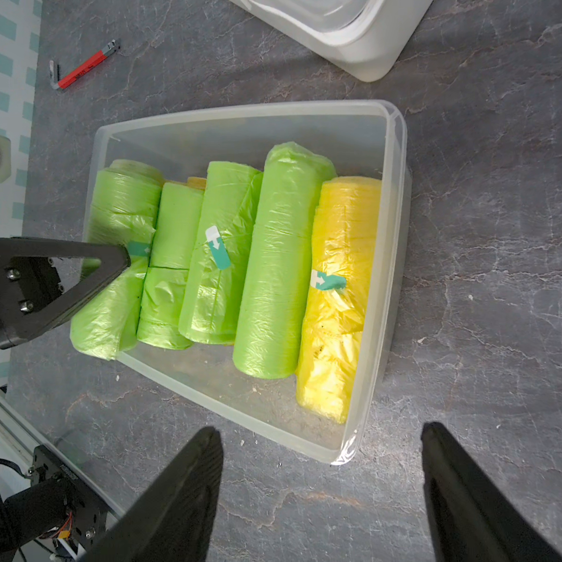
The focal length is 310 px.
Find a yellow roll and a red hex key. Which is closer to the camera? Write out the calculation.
Yellow roll: at (342, 244), depth ≈ 18.2 cm
Red hex key: at (84, 67), depth ≈ 47.6 cm
Comparison: 18.2 < 47.6
Closer to the camera: yellow roll
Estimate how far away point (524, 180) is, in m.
0.218
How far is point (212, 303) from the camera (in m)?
0.232
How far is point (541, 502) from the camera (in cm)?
21.0
